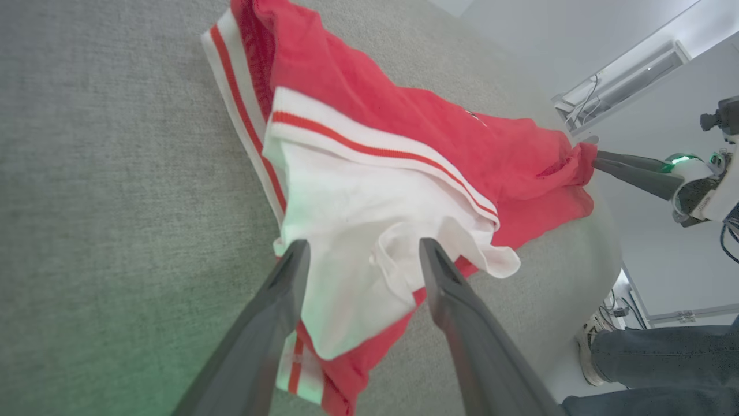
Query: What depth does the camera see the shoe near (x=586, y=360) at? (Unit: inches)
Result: approx. 31.4 in
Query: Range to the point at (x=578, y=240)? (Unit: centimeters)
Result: approx. 36.4 cm
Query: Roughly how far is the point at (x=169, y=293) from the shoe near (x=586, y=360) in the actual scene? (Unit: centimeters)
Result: approx. 106.5 cm
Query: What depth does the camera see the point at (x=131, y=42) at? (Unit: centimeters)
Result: approx. 12.2 cm
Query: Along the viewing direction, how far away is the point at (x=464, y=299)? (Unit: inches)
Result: approx. 3.0 in
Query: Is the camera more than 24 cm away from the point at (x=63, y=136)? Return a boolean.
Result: false
